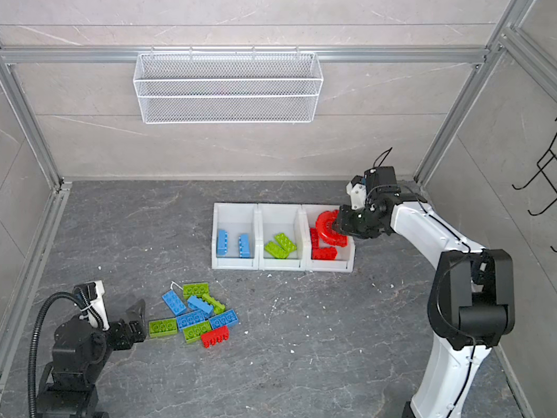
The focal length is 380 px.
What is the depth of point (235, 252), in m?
1.052
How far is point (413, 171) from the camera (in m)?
1.275
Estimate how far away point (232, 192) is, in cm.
119.8
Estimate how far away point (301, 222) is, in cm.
102.5
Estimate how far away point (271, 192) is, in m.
1.206
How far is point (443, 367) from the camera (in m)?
0.592
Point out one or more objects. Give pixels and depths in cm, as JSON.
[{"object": "blue lego brick right low", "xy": [245, 246], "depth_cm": 103.1}, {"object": "blue lego brick right upright", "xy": [222, 235], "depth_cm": 105.1}]
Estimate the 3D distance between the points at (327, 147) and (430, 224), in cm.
59.0
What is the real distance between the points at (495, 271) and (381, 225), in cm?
28.9
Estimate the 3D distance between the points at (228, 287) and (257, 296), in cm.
7.9
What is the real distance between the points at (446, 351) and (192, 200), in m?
0.783
